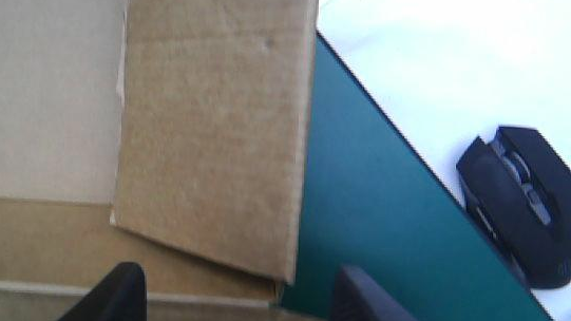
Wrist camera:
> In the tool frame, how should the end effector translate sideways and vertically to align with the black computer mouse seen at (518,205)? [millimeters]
168 to the right; 59 down
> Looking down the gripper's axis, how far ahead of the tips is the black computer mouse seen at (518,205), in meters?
0.180
